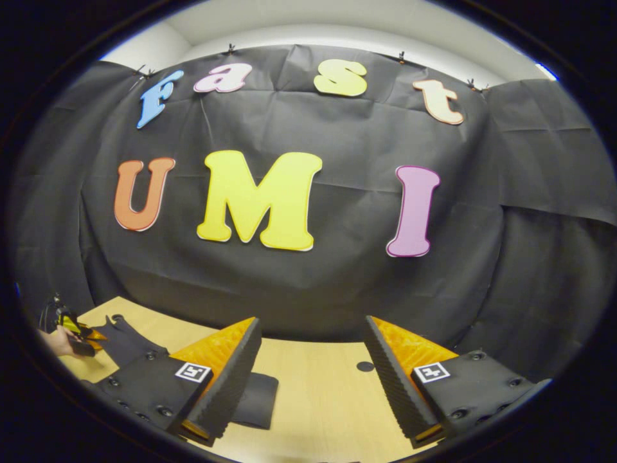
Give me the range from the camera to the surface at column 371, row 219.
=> about 71.0 centimeters
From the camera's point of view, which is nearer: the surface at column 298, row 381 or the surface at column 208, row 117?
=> the surface at column 298, row 381
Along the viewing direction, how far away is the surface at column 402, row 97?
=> about 71.4 centimeters
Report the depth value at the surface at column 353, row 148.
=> about 71.8 centimeters
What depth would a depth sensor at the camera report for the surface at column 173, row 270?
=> about 72.6 centimeters
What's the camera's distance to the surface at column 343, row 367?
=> about 64.5 centimeters
